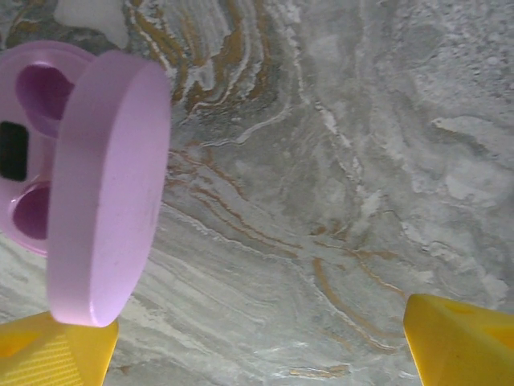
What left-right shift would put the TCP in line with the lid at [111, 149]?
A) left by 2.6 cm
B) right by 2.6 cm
A)
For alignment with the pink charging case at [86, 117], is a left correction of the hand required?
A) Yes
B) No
A)
